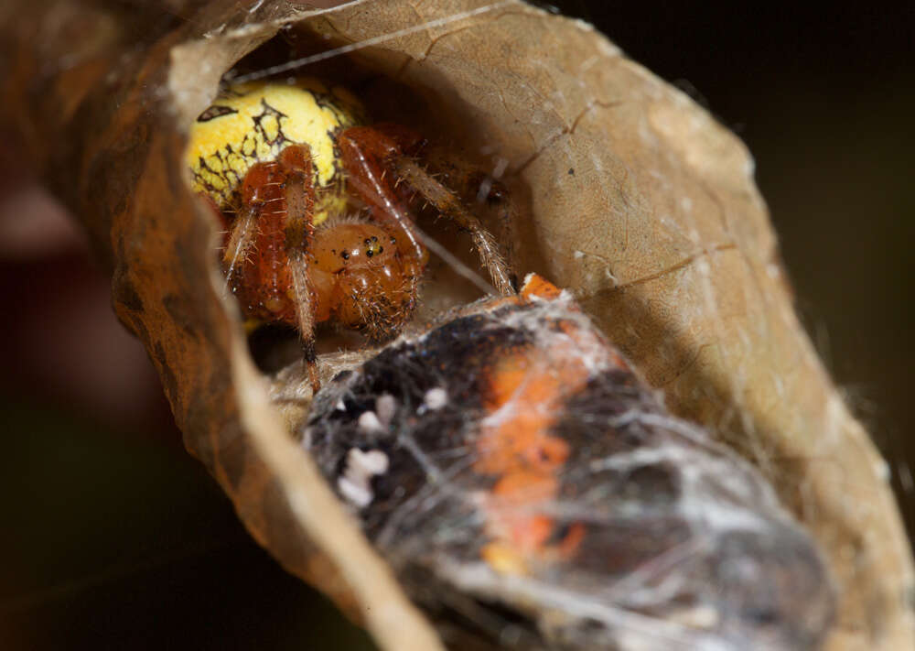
What's the distance to the orbweaver spider seen at (305,202) from the camera position?
Answer: about 0.057 m
need width of the orbweaver spider seen at (305,202)
Answer: about 0.011 m
